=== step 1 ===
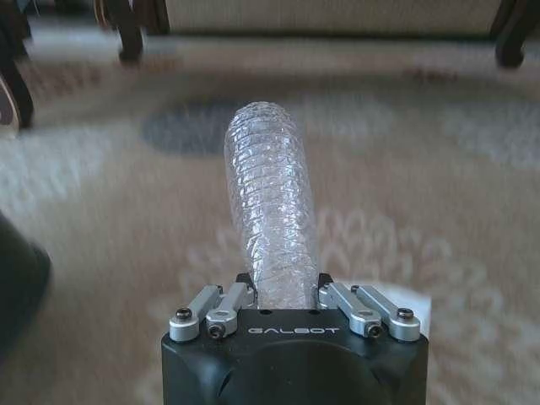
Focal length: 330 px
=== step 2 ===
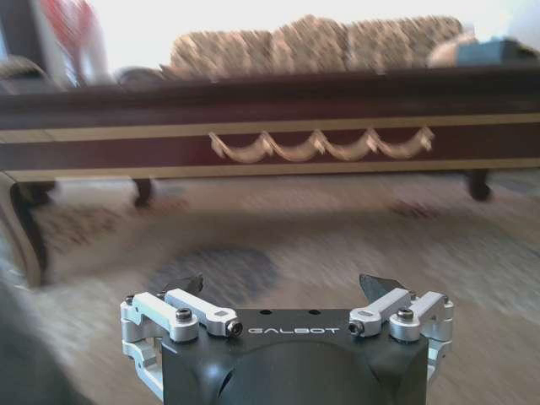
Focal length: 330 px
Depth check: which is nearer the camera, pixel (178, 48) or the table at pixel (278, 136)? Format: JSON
{"value": "table at pixel (278, 136)"}

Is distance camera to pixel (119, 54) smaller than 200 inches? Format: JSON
{"value": true}

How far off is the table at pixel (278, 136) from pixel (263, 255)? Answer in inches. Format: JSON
{"value_in": 17.2}

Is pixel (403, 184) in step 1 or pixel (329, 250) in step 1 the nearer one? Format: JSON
{"value": "pixel (329, 250) in step 1"}

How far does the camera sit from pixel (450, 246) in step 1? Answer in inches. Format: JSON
{"value_in": 18.8}

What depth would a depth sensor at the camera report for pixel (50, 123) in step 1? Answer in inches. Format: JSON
{"value_in": 33.2}

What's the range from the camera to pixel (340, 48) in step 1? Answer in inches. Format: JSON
{"value_in": 61.1}

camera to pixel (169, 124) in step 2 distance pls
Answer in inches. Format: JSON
{"value_in": 27.2}

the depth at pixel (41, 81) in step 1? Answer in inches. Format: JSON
{"value_in": 43.9}

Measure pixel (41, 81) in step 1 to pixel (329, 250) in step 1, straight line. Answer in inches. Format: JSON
{"value_in": 46.2}

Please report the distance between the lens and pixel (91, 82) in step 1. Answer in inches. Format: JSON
{"value_in": 43.8}

